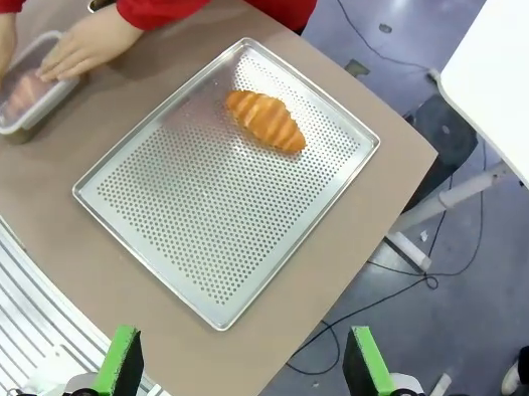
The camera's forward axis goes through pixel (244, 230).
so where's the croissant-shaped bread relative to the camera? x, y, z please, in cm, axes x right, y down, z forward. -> [3.1, -16.5, 52.4]
